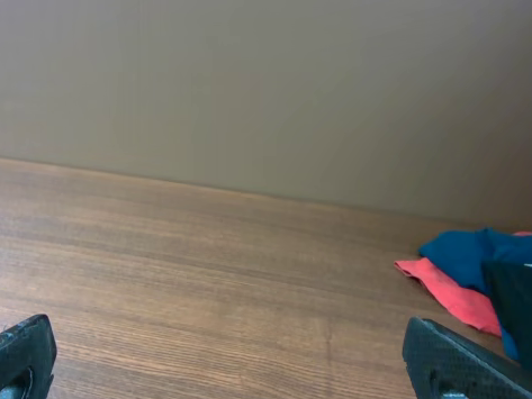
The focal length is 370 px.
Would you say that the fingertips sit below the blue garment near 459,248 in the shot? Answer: Yes.
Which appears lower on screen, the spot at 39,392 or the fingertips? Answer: In the shot, the spot at 39,392 appears lower than the fingertips.
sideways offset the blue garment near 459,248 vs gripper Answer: Should be 27.1 cm right.
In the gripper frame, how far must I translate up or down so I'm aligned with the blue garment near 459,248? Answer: Go 16.8 cm down.
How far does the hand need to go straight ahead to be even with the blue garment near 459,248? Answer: Looks like 31.2 cm.
